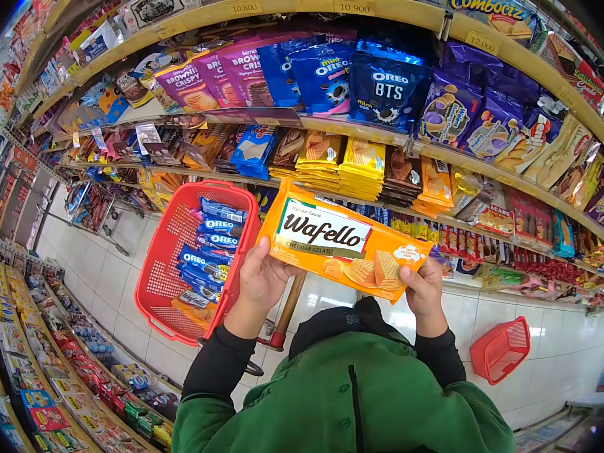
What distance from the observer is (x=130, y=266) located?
4.054 ft

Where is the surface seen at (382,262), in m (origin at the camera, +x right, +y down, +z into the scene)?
(0.096, 0.043, 0.264)

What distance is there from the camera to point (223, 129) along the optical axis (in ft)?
2.27

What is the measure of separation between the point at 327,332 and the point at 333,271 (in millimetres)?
176

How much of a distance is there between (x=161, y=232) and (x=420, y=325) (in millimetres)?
634

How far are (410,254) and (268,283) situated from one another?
0.600ft

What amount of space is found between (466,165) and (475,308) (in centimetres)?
107.4

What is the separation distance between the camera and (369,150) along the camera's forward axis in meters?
0.46

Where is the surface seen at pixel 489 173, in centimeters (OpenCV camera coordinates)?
(38.4, -11.0, 35.2)

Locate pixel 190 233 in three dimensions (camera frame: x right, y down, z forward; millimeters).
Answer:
(-341, 22, 650)

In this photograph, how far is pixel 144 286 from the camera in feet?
1.63

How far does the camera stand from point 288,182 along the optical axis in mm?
248

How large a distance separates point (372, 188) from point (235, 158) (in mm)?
346

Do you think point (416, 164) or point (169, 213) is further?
point (169, 213)

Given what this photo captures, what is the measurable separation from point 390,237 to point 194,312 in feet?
1.80

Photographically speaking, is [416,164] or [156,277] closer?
[416,164]

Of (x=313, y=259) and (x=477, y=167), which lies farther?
(x=477, y=167)

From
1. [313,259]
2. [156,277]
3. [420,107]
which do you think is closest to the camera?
[313,259]

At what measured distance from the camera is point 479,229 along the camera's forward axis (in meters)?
0.52

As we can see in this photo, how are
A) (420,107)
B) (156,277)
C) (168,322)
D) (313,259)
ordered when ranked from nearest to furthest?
(313,259) < (420,107) < (168,322) < (156,277)

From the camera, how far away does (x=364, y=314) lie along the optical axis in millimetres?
434

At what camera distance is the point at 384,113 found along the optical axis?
0.34 m

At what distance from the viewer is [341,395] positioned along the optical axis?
0.19 meters
